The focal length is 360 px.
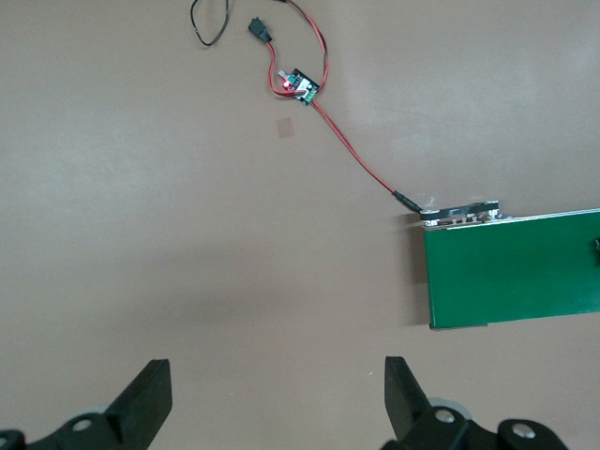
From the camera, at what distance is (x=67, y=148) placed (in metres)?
0.59

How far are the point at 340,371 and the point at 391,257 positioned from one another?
0.716ft

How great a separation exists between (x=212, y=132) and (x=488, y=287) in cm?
48.1

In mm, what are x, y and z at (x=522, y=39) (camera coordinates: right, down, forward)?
(327, -282, 535)

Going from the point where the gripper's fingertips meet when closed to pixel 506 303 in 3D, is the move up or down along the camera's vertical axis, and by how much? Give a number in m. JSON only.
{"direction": "down", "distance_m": 0.045}

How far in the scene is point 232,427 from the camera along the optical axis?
654 millimetres

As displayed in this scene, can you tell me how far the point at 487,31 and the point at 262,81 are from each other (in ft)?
1.13

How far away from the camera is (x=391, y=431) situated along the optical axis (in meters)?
0.64

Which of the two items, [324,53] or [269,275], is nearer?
[324,53]

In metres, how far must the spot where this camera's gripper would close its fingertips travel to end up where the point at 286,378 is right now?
0.51

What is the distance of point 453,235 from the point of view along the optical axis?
51.7cm

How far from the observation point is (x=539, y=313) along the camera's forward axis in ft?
1.71

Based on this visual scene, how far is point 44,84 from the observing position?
580mm

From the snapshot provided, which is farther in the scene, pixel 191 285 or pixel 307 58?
pixel 191 285

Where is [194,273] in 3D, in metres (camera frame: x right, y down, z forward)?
(-0.183, 0.075, 0.614)

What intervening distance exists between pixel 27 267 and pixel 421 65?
73.6 centimetres

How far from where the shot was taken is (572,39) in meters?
0.53

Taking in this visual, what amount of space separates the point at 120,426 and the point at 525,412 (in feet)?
2.37

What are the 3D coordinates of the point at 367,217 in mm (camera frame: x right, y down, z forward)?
(105, -18, 587)

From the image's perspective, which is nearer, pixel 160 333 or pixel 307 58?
pixel 307 58

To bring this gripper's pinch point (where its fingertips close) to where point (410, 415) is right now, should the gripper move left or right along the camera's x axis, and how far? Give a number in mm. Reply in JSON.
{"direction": "right", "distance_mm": 44}

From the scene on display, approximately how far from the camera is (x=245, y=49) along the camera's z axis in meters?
0.56

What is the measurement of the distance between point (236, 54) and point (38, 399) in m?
0.71

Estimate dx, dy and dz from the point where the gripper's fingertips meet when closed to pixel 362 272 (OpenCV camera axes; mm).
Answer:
(108, 9, 436)

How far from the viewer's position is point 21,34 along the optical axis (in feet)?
1.87
